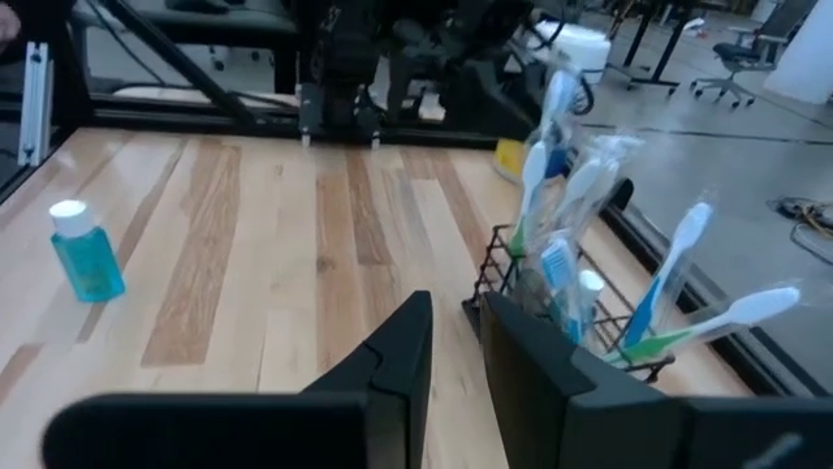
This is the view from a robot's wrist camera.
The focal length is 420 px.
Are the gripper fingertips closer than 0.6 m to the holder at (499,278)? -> Yep
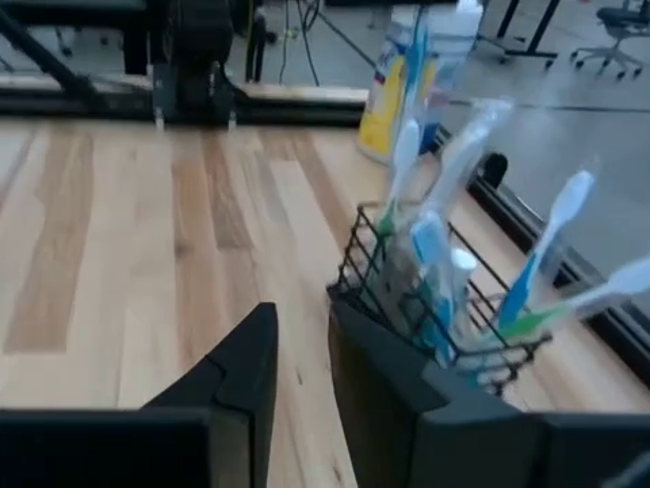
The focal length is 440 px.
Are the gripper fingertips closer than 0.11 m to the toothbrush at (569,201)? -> Nope
